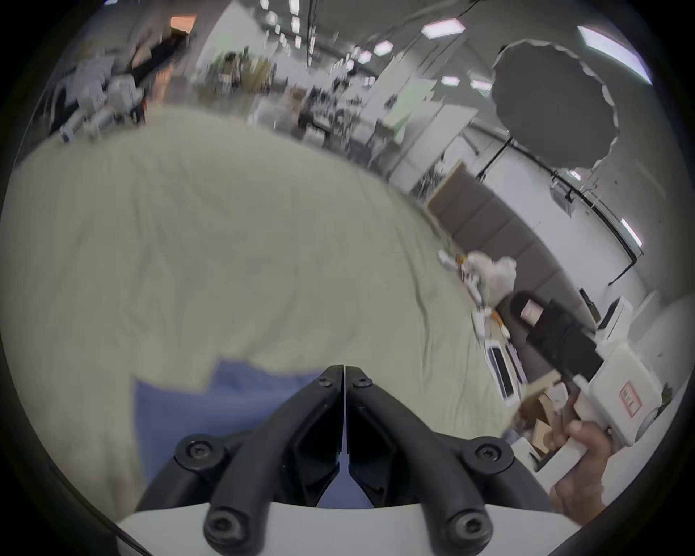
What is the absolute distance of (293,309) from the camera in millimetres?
247

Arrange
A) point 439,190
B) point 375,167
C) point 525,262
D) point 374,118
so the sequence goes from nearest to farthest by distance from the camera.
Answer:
1. point 525,262
2. point 439,190
3. point 375,167
4. point 374,118

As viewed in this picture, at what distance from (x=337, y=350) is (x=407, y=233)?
51.6cm

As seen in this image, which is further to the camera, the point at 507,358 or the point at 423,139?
the point at 423,139

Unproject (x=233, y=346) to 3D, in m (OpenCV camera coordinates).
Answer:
(-0.114, 0.068, 0.177)

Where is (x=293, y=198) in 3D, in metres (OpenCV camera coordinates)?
(-0.116, -0.172, 0.411)

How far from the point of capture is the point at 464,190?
37.05 inches

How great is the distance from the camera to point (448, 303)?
1.655ft

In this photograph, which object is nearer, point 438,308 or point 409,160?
point 438,308

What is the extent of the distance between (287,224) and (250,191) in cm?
10.9

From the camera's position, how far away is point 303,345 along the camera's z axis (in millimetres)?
223

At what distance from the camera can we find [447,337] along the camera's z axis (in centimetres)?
40.0

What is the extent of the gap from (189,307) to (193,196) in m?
0.204

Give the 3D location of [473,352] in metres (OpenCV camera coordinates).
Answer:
(0.309, 0.181, 0.424)

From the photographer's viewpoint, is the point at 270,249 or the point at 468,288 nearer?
the point at 270,249

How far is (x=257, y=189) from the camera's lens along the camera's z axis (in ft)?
1.186

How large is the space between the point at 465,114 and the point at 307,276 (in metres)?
3.141

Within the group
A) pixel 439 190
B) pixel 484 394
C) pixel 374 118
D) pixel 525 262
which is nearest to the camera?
pixel 484 394

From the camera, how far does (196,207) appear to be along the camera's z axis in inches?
9.74

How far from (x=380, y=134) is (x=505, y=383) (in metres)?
4.121

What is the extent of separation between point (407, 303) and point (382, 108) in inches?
233.74

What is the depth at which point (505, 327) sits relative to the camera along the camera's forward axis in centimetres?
65.2

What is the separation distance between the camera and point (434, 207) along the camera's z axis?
3.653 ft
